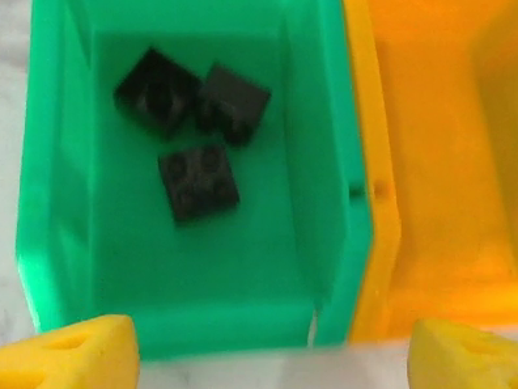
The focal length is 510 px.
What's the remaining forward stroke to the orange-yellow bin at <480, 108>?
216 millimetres
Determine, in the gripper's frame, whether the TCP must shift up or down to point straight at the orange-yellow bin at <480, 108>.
down
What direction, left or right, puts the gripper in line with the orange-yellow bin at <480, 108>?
right
